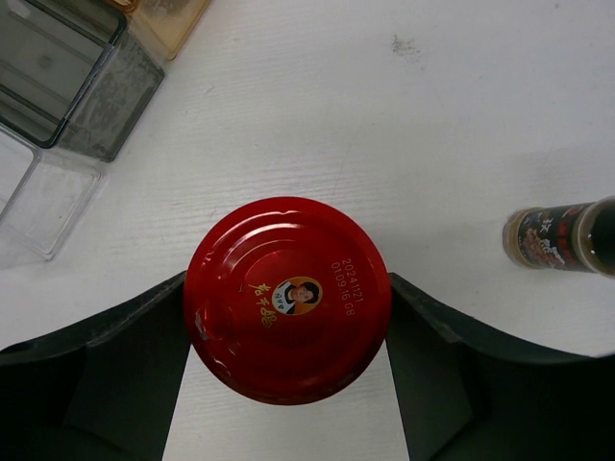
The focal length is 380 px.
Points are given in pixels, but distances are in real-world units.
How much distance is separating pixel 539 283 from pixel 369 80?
0.577ft

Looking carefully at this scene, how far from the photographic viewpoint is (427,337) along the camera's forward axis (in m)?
0.10

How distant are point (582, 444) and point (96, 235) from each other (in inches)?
10.60

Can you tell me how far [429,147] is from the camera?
24.8cm

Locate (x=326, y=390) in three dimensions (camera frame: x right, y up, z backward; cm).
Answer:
(0.7, -4.7, -11.3)

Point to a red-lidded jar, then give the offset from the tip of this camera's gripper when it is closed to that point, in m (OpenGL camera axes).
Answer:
(288,298), offset (0.001, -0.002, 0.036)

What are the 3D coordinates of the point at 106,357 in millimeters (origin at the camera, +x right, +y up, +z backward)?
(-43, -27, -81)

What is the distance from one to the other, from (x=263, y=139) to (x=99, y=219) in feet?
0.40

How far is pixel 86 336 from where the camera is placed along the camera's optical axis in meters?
0.08

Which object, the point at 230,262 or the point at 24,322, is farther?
the point at 24,322

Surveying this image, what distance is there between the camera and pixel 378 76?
0.25 meters

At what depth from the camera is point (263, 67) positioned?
251 mm

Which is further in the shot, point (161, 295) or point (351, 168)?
point (351, 168)

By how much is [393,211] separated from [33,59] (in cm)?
26.4

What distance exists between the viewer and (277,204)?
0.12 metres

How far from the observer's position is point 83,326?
0.294 ft

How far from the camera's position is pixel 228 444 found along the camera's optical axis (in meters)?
0.25

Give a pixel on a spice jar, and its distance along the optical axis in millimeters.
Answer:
(557, 238), 192 millimeters

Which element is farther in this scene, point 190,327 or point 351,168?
point 351,168
